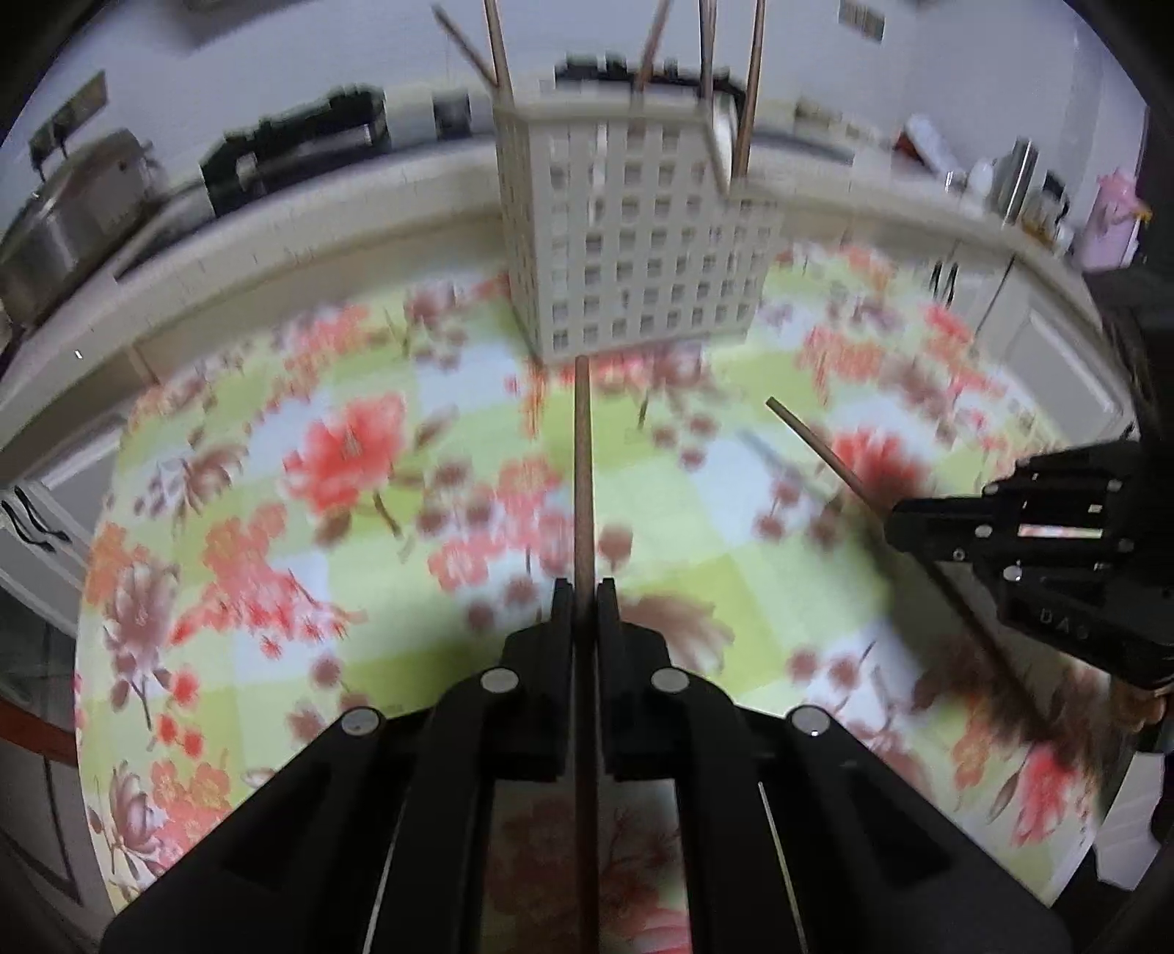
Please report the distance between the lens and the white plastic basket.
0.186 m.

